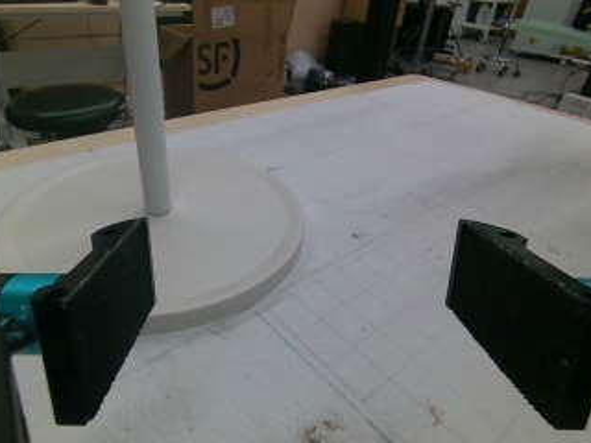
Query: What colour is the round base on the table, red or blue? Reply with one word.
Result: White
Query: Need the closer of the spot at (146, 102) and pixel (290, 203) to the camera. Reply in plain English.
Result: Going with the spot at (146, 102).
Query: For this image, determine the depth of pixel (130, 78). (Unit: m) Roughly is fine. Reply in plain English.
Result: 0.23 m or so.
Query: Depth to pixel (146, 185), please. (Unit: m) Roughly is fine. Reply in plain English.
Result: Depth: 0.27 m.
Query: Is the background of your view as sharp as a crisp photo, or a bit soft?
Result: A bit soft
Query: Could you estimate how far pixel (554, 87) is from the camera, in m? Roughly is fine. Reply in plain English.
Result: 3.49 m or so.
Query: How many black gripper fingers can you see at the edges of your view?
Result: Two fingers
